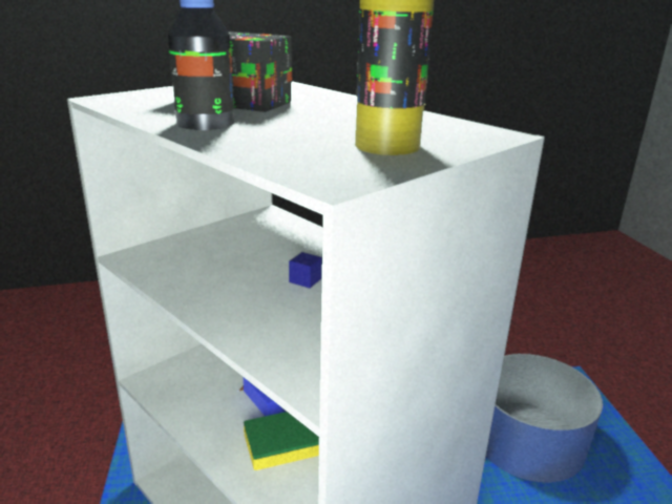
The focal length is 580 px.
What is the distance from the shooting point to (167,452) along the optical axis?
95.7 centimetres

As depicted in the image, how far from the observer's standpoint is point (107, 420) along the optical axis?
2.355 meters

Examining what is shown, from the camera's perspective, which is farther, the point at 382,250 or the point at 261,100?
the point at 261,100

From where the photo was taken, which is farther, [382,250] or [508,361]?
[508,361]

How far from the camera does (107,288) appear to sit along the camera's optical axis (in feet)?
2.563

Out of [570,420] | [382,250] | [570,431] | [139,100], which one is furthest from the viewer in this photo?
[570,420]

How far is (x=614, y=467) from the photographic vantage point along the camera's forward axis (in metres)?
0.992

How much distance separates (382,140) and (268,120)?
0.161 m

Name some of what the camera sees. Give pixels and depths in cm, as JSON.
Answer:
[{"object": "sponge", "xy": [279, 440], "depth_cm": 71.1}, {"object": "pot", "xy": [544, 405], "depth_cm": 111.3}, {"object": "bottle", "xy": [201, 68], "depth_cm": 53.9}, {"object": "cube", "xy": [306, 270], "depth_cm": 68.6}]

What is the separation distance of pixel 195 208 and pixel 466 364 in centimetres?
44.3

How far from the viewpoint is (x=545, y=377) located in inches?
42.97

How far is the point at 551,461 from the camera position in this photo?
93.8cm

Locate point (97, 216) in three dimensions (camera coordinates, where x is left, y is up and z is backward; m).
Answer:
(0.302, 0.045, -0.737)

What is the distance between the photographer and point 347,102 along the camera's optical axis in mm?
701

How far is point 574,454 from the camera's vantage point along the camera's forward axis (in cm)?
94.1

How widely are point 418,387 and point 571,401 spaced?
2.069 feet

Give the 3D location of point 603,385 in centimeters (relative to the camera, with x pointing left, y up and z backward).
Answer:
(-121.0, -60.6, -263.7)

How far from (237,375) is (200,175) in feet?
0.972
